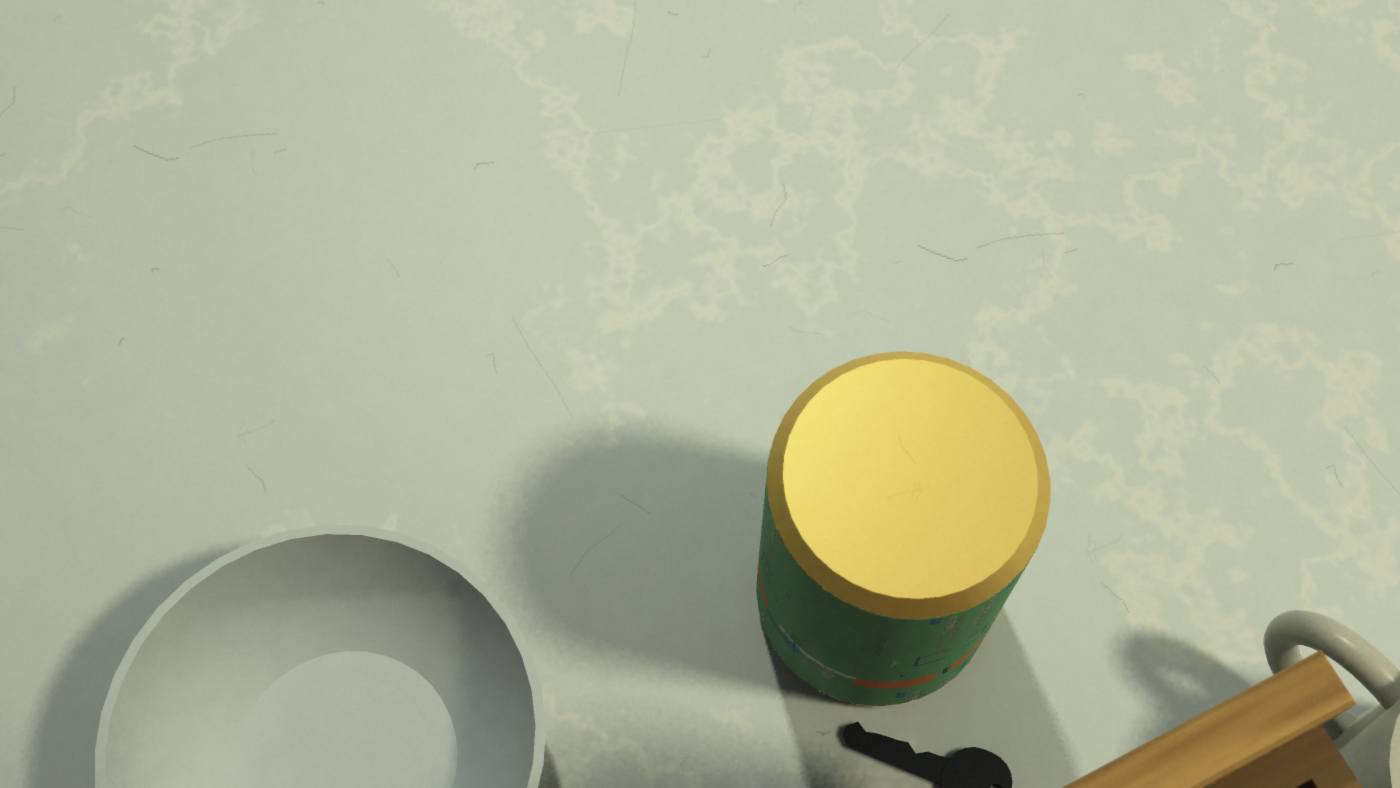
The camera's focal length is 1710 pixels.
So how far away from us is the surface at x=687, y=76 in this picture? Report lengths in inches. Use a full sentence. The estimated depth of the surface at x=687, y=76 from the camera is 24 inches.
Can you measure the can seen at x=896, y=524 to the surface at x=261, y=702? Report lengths in inches. Use a full sentence. The distance from the can seen at x=896, y=524 to the surface at x=261, y=702 is 8 inches.
Given the surface at x=165, y=274 and the surface at x=773, y=575, return the one closer to the camera. Use a full sentence. Of the surface at x=165, y=274 and the surface at x=773, y=575, the lower depth value goes to the surface at x=773, y=575.
Is the can seen at x=896, y=524 more distant from the camera than 7.9 inches? Answer yes or no. Yes
